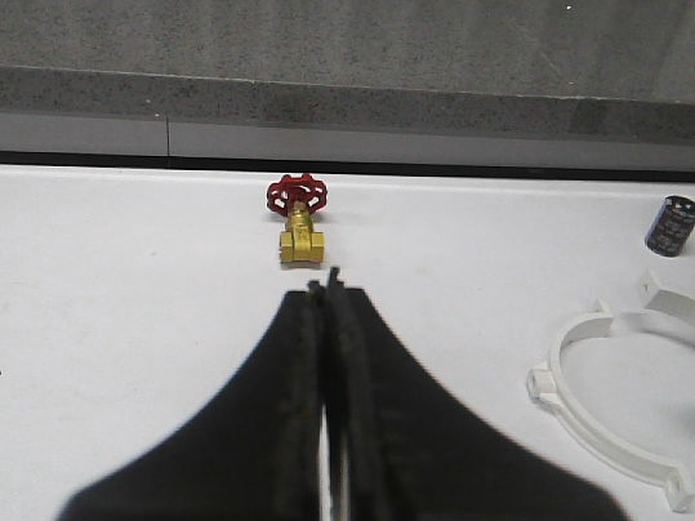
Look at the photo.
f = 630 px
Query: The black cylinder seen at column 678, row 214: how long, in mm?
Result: 53 millimeters
